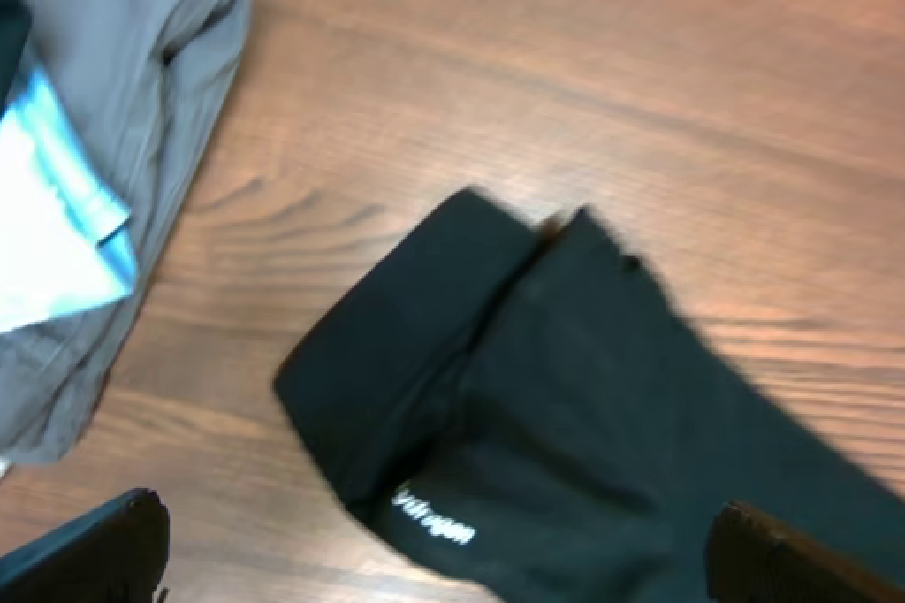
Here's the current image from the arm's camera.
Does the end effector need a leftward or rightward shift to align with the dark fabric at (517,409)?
The dark fabric at (517,409)? right.
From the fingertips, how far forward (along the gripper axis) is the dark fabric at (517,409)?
Something like 17.8 centimetres.
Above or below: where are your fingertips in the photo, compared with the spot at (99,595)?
The fingertips appear above the spot at (99,595) in the photo.
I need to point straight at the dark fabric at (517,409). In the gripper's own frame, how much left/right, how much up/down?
Go 3.9 centimetres right and 10.1 centimetres down.
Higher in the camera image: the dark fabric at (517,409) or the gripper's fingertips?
The dark fabric at (517,409) is higher in the camera image.
